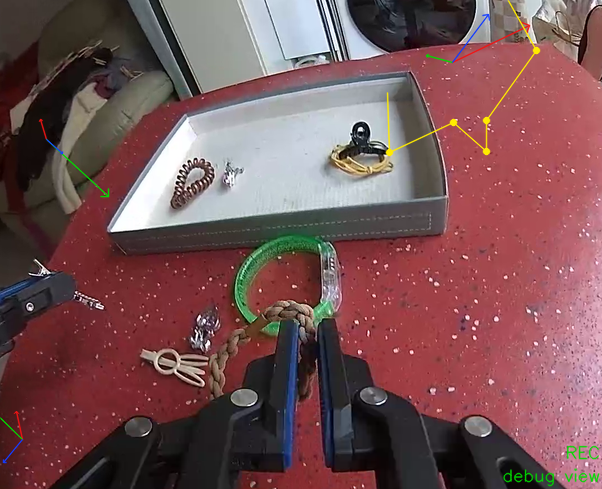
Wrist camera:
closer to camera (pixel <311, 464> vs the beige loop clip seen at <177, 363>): Pixel <311, 464>.
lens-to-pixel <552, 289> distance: 0.175 metres.
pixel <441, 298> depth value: 0.198 metres.
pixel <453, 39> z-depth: 1.063 metres.
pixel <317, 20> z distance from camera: 1.140 metres.
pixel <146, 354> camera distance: 0.217 metres.
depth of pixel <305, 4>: 1.092 metres.
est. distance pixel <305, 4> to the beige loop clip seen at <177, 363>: 1.345 metres.
